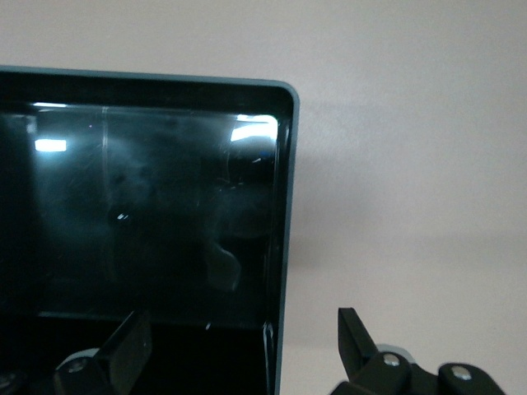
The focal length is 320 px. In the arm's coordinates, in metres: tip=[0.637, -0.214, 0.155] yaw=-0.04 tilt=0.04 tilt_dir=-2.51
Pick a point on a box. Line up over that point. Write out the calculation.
Box: pixel (146, 184)
Where the gripper would land: (258, 235)
Error right in the image ≈ -0.110 m
Error up in the image ≈ 0.053 m
Image right, in the arm's axes = (cos(yaw), sin(yaw)) = (cos(-0.04), sin(-0.04)) = (0.999, -0.040)
Image up, in the arm's axes = (-sin(yaw), cos(yaw)) = (0.040, 0.999)
Move = error right × image right + error up × image up = -0.110 × (0.999, -0.040) + 0.053 × (0.040, 0.999) = (-0.108, 0.057) m
Goal = tip + move = (0.637, -0.214) + (-0.108, 0.057) = (0.529, -0.157) m
Distance to move = √((-0.108)² + 0.057²) = 0.122 m
Already lined up (within 0.02 m)? 0.122 ≥ 0.02, so no
